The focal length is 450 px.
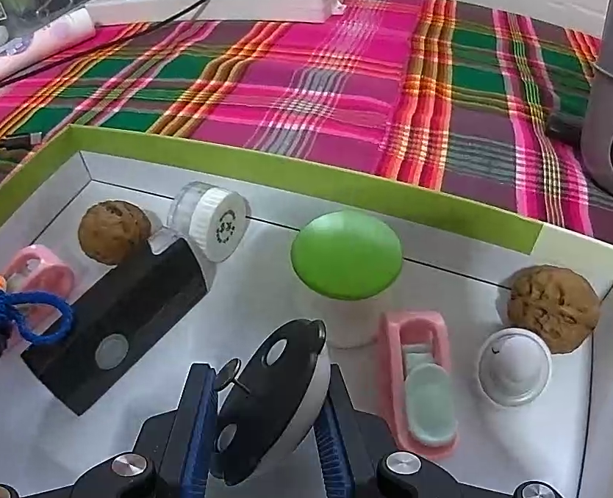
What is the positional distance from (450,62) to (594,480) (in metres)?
0.272

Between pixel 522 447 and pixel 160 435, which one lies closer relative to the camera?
pixel 160 435

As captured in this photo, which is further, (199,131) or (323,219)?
(199,131)

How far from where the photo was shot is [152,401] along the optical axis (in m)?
0.134

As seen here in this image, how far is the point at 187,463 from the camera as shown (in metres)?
0.078

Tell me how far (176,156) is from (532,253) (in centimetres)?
13.8

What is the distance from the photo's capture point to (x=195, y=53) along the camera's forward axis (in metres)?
0.305

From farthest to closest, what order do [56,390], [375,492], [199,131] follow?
[199,131] > [56,390] > [375,492]

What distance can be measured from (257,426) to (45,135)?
0.797ft

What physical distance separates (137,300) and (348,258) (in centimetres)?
6.5

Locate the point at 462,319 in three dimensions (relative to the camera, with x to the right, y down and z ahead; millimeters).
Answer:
(55, 24, 149)

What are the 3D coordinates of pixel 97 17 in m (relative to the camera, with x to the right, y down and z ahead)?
(-0.203, -0.236, 0.375)

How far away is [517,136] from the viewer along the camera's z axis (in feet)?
0.733

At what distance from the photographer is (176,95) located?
263mm

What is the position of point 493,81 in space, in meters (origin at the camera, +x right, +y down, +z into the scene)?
(0.126, -0.111, 0.269)

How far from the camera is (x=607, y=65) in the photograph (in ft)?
0.517

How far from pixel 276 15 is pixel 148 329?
29.9cm

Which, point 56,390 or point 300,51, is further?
point 300,51

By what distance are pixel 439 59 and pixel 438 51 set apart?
0.044ft

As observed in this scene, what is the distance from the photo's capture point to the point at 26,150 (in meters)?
0.239

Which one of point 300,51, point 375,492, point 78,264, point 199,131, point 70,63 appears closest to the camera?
point 375,492

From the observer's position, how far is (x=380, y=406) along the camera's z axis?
129 millimetres

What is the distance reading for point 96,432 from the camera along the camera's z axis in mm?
126
